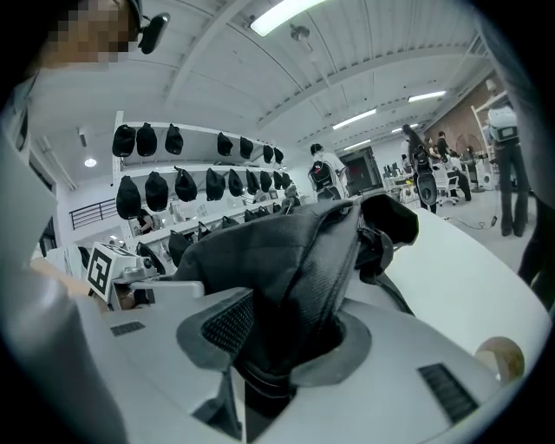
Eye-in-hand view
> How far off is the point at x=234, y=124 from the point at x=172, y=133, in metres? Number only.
2.12
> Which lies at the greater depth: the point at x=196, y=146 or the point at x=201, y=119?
point at x=201, y=119
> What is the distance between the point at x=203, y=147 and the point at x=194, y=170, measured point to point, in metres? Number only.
0.59
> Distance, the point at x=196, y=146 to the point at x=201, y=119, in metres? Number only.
1.29
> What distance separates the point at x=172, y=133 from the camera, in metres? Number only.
0.69
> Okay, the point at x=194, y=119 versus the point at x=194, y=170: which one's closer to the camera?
point at x=194, y=170
